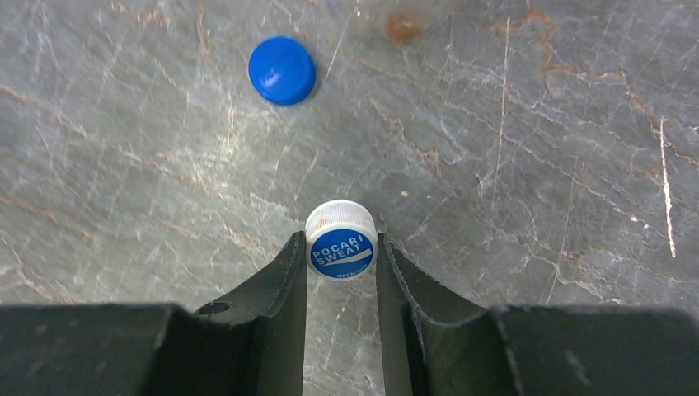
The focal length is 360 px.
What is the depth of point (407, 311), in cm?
7.1
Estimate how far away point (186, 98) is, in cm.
17.6
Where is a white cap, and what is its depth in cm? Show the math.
Location: (340, 228)
Opposite edges: (341, 200), (341, 280)
Span in pixels = 280 - 200 = 80 px
True span ≈ 3.1 cm
Distance = focal length · true span / span in pixels = 360 · 3.1 / 80 = 13.9 cm
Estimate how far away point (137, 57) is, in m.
0.176
